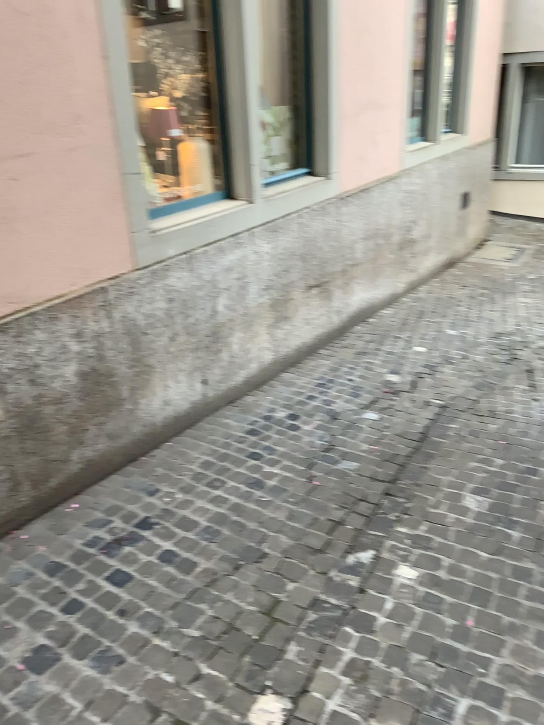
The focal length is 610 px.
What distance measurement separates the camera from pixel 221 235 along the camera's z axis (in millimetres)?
3414

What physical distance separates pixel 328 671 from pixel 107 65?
2475 mm

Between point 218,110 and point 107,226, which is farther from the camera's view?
point 218,110

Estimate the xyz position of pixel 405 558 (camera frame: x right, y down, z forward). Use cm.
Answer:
(54, 82, 244)

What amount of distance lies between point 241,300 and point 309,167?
4.80 feet

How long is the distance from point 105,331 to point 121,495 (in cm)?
77

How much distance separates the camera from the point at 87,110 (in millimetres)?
2508

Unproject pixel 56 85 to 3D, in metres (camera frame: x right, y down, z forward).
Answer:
(-0.84, -1.05, 2.36)

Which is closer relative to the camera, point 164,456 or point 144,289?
point 144,289

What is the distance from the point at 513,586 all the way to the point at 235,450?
154 centimetres

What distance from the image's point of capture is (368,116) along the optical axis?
4.73m

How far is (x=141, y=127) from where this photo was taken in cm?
314

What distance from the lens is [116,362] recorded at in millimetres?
2863

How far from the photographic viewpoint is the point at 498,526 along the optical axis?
263 cm

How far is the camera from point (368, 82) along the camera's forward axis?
4.62 metres

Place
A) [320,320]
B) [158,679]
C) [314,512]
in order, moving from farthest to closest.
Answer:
1. [320,320]
2. [314,512]
3. [158,679]

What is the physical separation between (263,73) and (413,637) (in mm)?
3618

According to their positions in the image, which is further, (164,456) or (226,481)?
(164,456)

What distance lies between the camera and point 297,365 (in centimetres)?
436

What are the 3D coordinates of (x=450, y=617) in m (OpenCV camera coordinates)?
(0.63, 0.93, 2.13)

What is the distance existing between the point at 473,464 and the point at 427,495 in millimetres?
432

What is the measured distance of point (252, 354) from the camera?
12.6ft

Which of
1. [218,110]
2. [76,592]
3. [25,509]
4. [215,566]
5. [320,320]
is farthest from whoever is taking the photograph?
[320,320]
